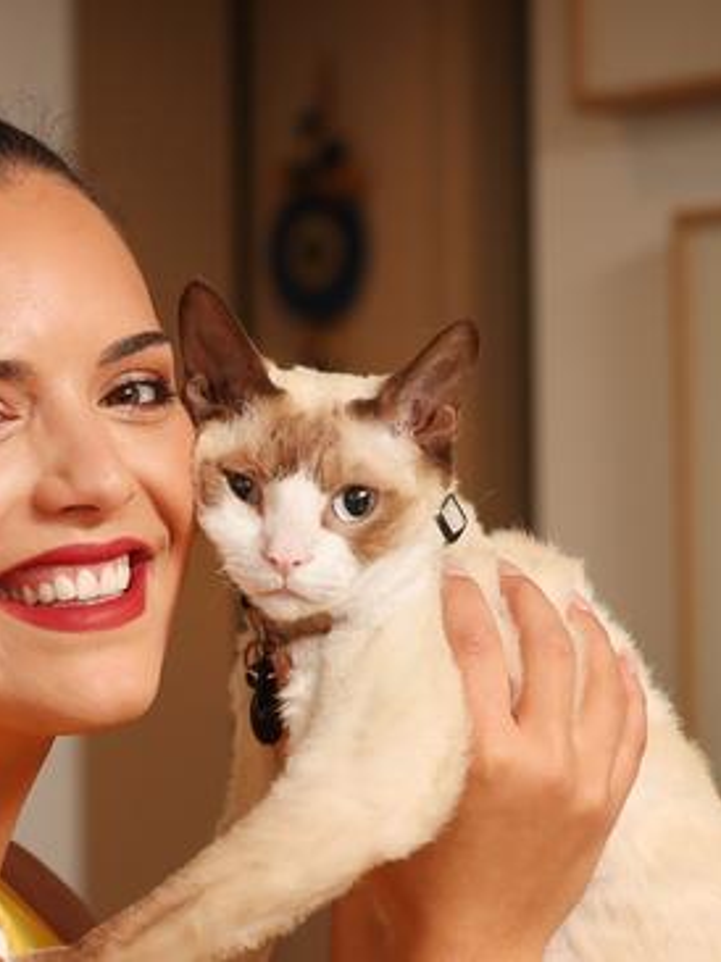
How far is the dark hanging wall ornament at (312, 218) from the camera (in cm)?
249.8
